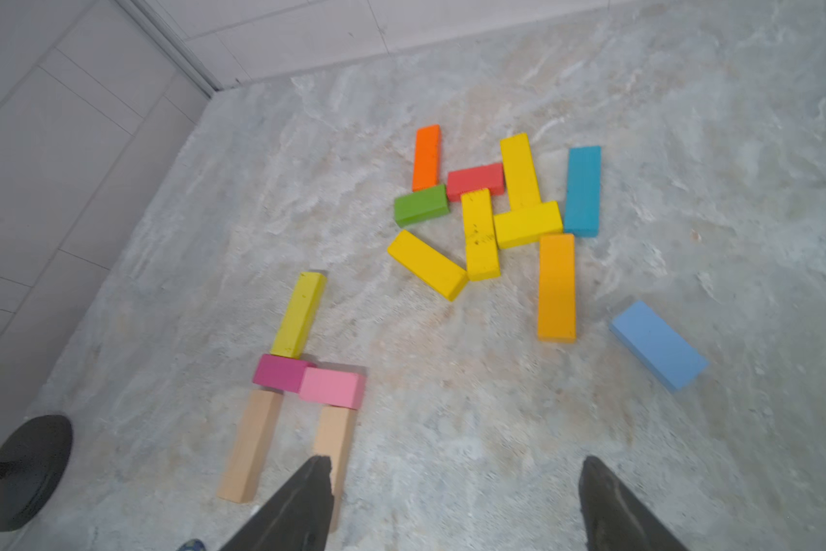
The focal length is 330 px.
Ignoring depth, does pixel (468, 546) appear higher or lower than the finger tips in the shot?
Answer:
lower
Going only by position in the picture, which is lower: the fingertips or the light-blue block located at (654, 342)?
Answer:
the fingertips
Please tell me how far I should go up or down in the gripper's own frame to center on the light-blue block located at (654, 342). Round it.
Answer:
6cm down
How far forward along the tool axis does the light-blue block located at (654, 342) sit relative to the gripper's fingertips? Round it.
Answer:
14cm
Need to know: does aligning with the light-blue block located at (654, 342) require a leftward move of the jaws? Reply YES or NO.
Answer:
NO
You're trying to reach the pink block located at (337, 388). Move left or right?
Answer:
left
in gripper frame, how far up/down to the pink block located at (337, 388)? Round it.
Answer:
13cm down
